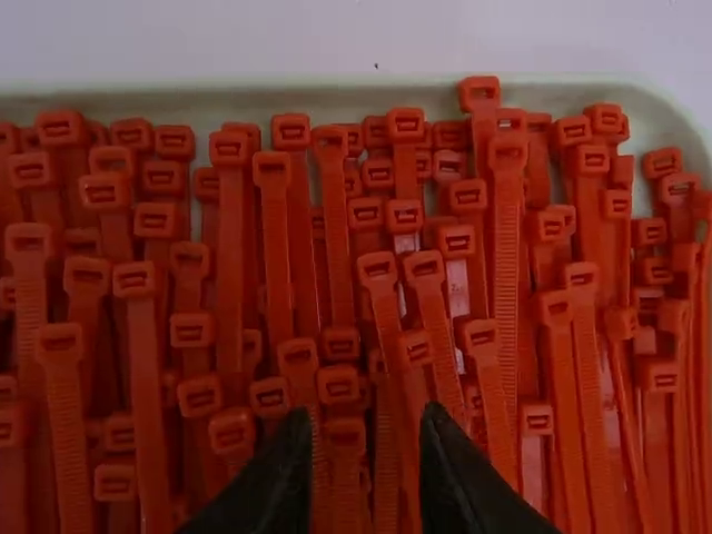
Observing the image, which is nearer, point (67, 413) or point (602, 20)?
point (67, 413)

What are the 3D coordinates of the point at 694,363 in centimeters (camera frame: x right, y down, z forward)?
(9.2, 2.6, 12.0)

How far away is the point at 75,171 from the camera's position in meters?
0.102

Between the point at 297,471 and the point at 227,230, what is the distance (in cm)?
5.6

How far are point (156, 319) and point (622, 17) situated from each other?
0.166 metres

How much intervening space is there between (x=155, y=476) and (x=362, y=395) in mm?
48

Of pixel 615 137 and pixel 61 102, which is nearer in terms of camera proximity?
pixel 61 102

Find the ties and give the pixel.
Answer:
(344, 385)

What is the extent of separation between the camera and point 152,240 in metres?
0.100

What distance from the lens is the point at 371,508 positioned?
0.103 m

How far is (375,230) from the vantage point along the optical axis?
0.110 metres

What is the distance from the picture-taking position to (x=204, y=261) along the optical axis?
0.102 m

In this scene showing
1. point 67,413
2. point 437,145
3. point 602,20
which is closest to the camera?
point 67,413

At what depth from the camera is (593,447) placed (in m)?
0.112

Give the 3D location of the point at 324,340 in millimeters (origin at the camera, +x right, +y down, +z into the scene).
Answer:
(-10, 17, 104)

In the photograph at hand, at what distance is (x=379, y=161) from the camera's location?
0.113 meters

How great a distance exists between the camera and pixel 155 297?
0.321 feet

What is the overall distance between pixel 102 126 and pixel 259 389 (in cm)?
7.5
